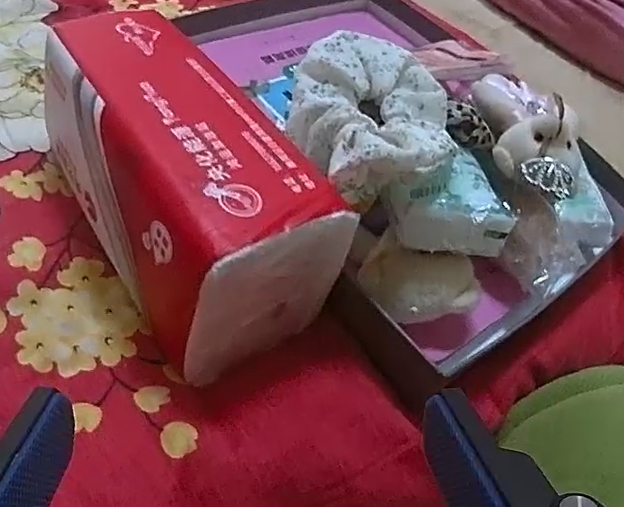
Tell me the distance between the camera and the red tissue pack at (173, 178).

202 millimetres

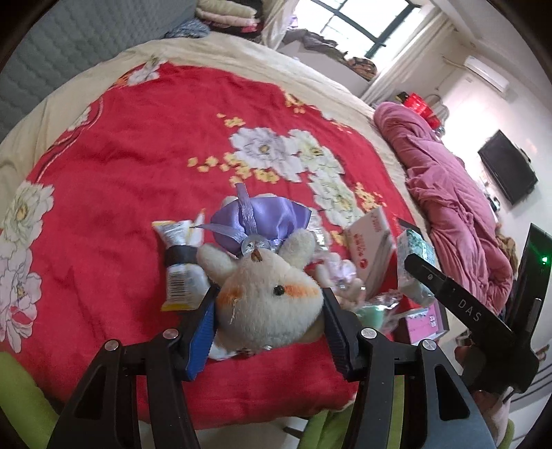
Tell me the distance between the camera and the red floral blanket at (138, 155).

248 millimetres

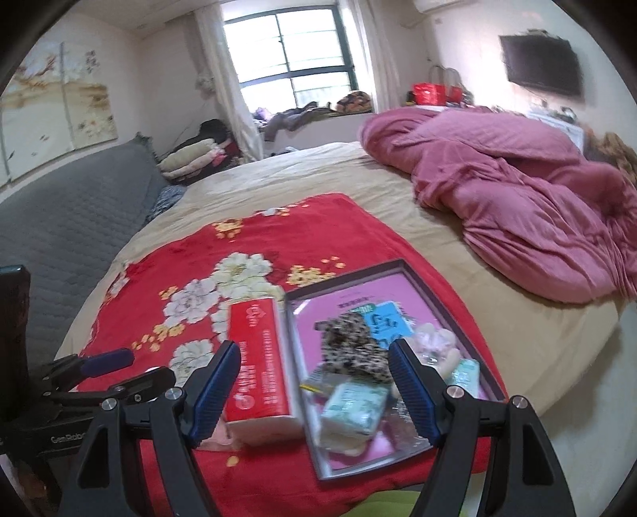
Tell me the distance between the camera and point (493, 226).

371 millimetres

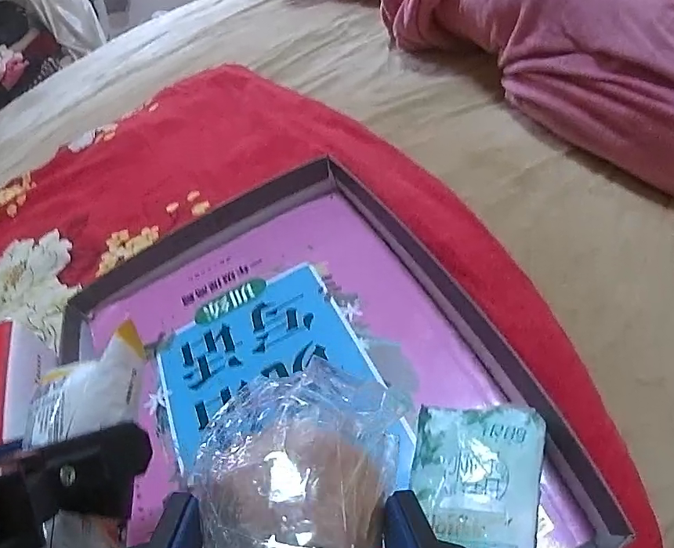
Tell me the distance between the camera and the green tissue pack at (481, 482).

156 millimetres

